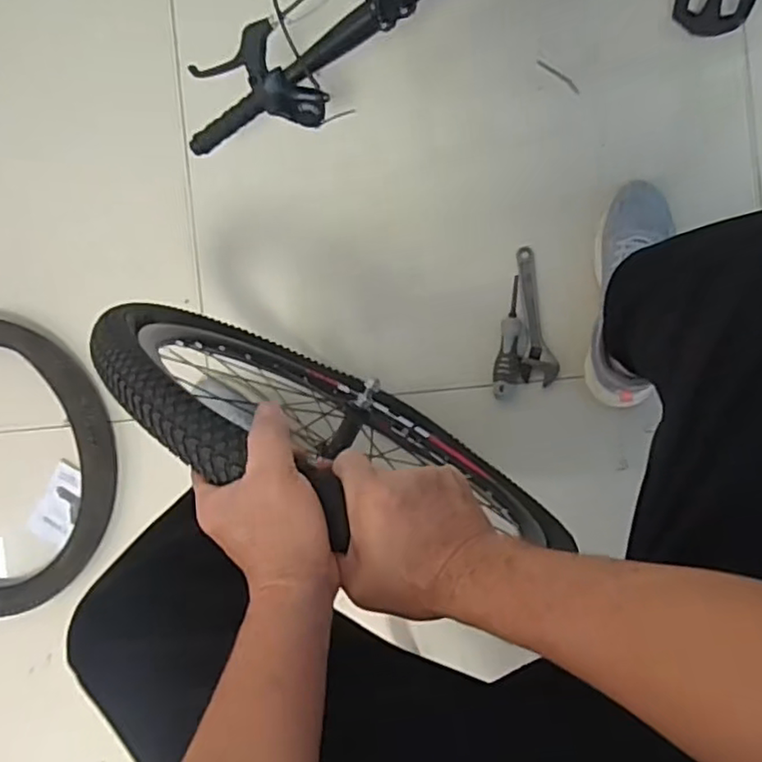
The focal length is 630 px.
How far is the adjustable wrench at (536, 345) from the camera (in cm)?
86.9
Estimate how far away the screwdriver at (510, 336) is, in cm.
86.3
